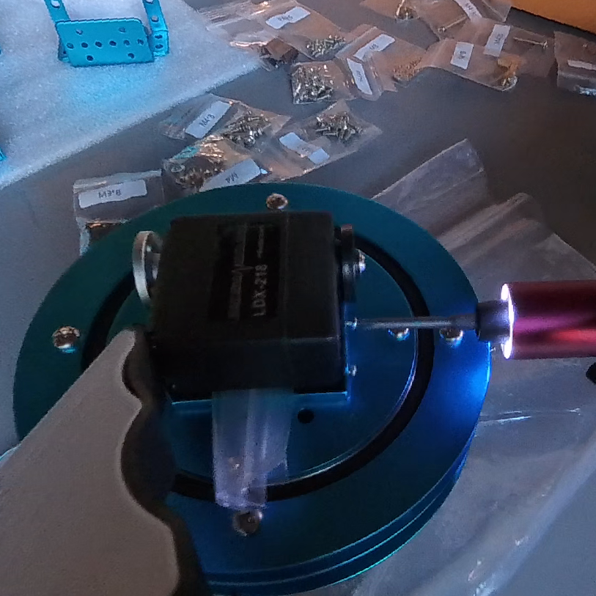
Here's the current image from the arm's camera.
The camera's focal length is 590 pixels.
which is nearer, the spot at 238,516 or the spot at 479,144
the spot at 238,516
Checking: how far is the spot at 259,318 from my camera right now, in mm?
133 mm
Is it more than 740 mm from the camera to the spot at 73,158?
no
